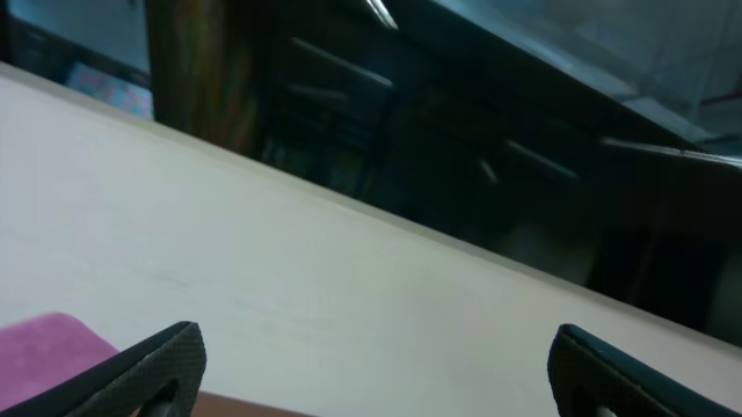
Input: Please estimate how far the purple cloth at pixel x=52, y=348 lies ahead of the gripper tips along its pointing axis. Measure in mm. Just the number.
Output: 201
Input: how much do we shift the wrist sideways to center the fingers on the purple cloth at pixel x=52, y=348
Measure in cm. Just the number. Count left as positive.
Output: 32.1
